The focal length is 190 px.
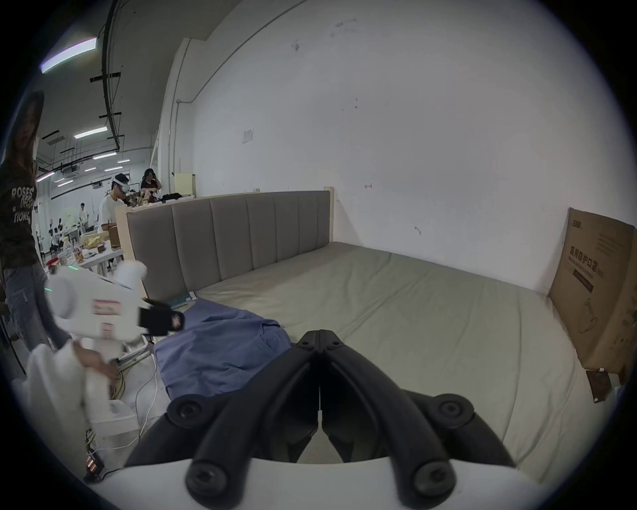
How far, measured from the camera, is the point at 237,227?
745 millimetres

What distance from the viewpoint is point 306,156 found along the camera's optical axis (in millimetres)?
1321

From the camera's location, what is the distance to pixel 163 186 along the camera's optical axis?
2977 millimetres

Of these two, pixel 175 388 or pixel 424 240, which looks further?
pixel 424 240

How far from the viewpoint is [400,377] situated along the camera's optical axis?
32.2 centimetres

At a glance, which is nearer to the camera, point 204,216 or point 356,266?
point 204,216

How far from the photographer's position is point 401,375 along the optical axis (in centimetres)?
32.5

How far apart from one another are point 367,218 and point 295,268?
1.920 ft

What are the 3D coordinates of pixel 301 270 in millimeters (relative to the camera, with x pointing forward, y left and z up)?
(851, 76, -70)

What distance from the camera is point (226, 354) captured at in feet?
1.184

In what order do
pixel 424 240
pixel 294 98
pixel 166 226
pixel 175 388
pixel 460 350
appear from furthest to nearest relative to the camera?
1. pixel 294 98
2. pixel 424 240
3. pixel 166 226
4. pixel 460 350
5. pixel 175 388

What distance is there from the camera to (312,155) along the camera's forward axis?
1.284 m

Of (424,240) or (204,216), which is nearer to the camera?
(204,216)

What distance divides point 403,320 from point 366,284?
0.248m

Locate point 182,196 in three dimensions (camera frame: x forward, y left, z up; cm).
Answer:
(298.7, 267.9, 116.5)

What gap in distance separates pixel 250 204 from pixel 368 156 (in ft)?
2.490

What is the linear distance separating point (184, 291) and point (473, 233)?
1.364 m

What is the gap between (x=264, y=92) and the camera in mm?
1396

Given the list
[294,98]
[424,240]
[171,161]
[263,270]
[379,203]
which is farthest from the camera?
[171,161]

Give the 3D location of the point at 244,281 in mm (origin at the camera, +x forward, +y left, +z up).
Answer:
(749, 313, -108)

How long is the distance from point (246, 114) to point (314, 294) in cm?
214.9

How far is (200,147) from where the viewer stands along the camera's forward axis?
8.924ft

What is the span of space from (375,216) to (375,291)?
59.9 cm
